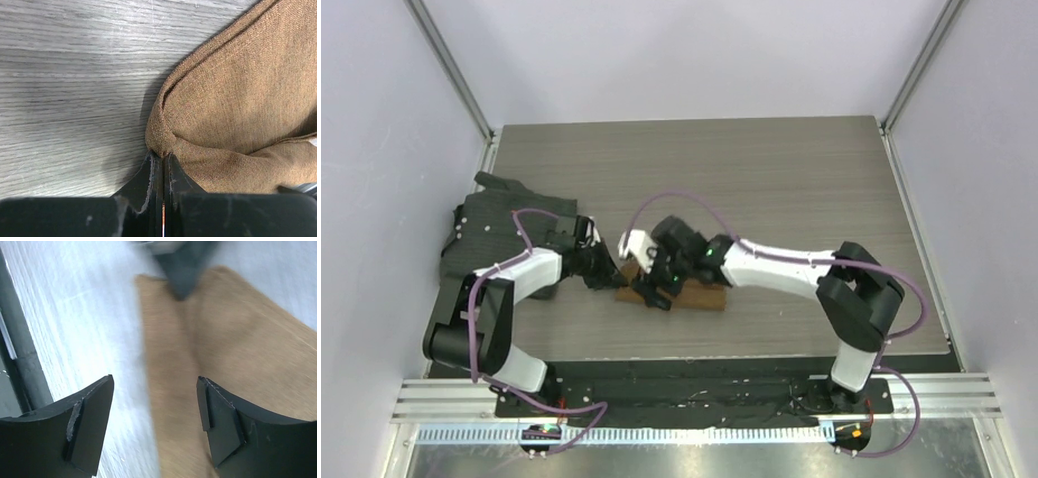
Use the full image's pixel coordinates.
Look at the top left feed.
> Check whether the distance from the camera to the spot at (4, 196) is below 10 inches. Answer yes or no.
yes
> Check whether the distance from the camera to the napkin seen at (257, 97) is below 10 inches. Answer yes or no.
yes
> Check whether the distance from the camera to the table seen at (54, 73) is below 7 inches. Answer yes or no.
yes
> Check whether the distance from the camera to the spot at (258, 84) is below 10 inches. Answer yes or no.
yes
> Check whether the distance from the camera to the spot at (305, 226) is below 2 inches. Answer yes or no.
yes
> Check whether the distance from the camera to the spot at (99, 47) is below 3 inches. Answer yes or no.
no
